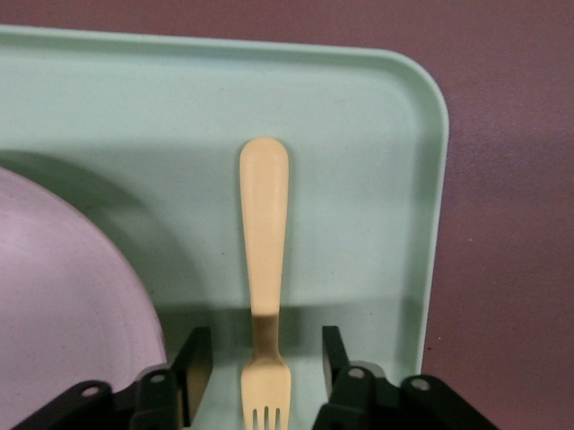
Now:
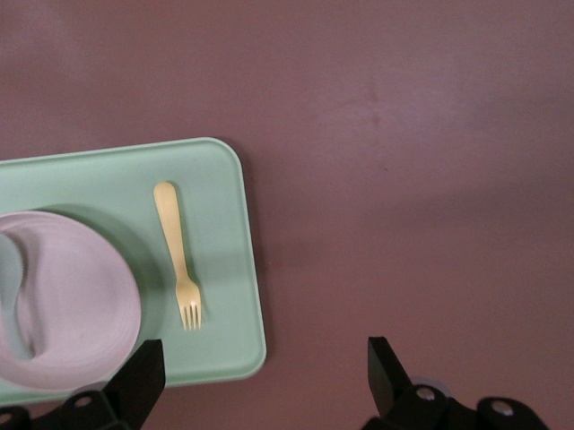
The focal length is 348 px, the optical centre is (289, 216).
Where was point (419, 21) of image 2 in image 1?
out of view
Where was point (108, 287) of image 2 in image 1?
[99, 347]
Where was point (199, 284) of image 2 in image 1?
[292, 364]
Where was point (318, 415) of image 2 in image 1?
out of view
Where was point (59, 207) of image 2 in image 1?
[20, 158]
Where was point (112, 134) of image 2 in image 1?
[172, 16]
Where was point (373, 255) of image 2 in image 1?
out of view
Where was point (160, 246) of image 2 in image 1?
[228, 277]
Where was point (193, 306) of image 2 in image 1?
[272, 410]
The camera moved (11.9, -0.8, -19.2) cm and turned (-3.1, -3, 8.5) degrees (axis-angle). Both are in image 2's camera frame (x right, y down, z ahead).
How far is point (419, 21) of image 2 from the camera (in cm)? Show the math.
In image 1: out of view, so can't triangulate
Estimated depth ≈ 33.0 cm
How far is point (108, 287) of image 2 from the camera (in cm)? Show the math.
In image 1: (99, 347)
Lens distortion: small
Corrected for the turn = (99, 347) rotated by (3.1, 3, -8.5) degrees = (144, 347)
Parallax in y = 347 - 287 = 60 px
Pixels from centre = 347 - 216 = 131 px
Depth = (focal length * move down - pixels from centre * move ahead) / parallax = (348 * (-0.8) - 131 * (-19.2)) / 60 = (-278.4 - (-2515.2)) / 60 = 2236.8 / 60 = 37.3 cm
